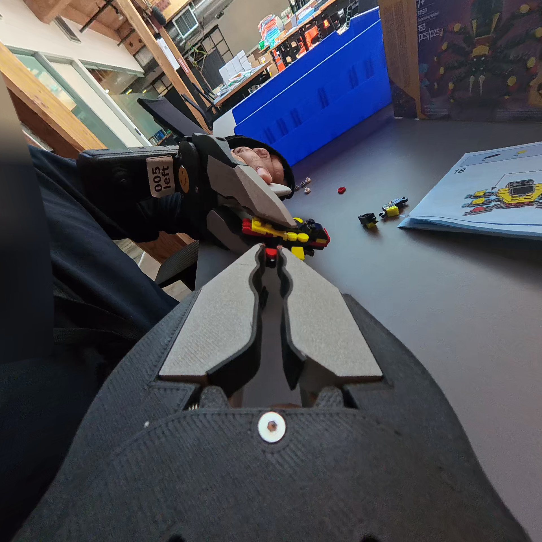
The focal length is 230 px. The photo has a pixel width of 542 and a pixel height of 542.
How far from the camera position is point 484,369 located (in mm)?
117

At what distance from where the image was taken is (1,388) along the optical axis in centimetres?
16.9

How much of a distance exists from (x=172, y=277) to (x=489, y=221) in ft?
1.64

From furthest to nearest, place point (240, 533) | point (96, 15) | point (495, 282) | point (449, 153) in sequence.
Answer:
1. point (96, 15)
2. point (449, 153)
3. point (495, 282)
4. point (240, 533)

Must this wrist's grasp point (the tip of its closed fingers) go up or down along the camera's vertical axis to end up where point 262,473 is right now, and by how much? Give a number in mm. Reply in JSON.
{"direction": "down", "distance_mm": 52}

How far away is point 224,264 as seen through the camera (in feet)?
1.02

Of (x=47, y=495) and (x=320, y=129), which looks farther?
(x=320, y=129)

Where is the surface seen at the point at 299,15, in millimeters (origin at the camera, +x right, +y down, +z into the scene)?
(474, -4311, 3835)

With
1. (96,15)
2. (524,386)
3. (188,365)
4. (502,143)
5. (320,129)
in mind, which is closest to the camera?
(188,365)

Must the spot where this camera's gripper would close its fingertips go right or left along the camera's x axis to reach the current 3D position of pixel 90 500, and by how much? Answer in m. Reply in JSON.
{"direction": "left", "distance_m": 0.031}

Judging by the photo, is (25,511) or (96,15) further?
(96,15)

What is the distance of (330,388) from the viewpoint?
61 mm

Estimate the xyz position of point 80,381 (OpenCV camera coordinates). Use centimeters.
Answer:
(-17.7, 10.3, 21.1)

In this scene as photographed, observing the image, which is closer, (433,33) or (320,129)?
(433,33)

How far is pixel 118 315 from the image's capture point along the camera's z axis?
0.27 meters

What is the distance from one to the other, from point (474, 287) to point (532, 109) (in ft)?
0.59

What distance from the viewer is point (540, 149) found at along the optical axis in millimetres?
165

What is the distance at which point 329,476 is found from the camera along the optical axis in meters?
0.04

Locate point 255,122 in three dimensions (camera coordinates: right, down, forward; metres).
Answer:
(-0.024, -0.222, 0.341)

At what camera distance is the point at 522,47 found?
0.17m

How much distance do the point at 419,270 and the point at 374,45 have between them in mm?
331

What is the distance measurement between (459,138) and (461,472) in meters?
0.30

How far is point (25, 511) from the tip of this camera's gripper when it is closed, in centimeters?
24.1

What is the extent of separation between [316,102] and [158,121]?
85.3 cm

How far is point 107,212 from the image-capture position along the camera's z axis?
0.35 m

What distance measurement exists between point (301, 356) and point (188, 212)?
0.22 m

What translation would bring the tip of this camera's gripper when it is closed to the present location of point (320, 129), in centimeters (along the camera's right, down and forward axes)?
(8.0, -21.3, 21.3)
